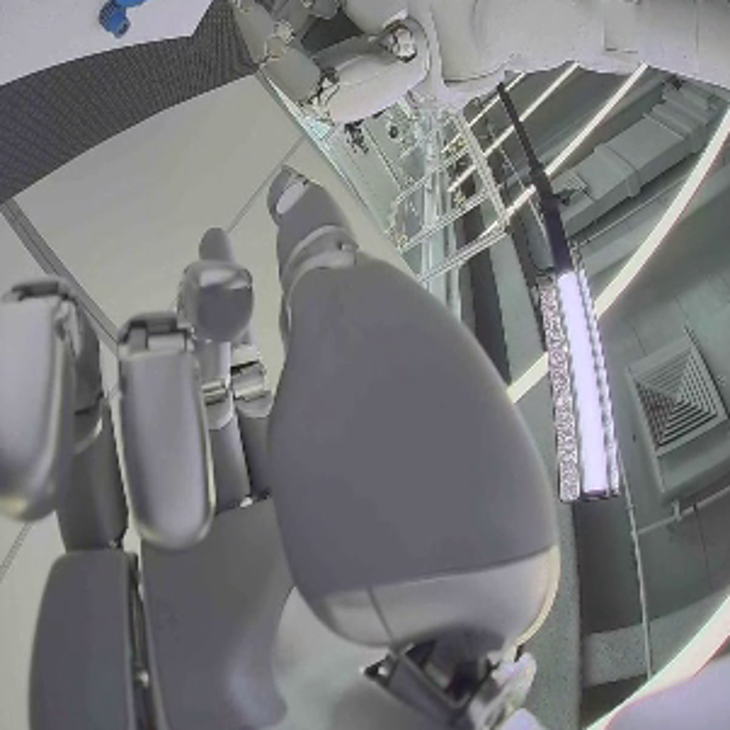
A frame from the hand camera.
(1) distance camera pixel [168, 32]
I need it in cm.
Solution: 23.2 centimetres
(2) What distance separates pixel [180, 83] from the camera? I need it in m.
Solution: 0.359 metres
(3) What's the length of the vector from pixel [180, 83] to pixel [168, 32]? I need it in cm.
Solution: 15.0 centimetres
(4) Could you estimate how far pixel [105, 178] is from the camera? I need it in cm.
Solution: 76.1 centimetres
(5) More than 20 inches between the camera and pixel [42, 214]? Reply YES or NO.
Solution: YES
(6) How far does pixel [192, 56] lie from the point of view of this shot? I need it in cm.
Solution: 32.5 centimetres
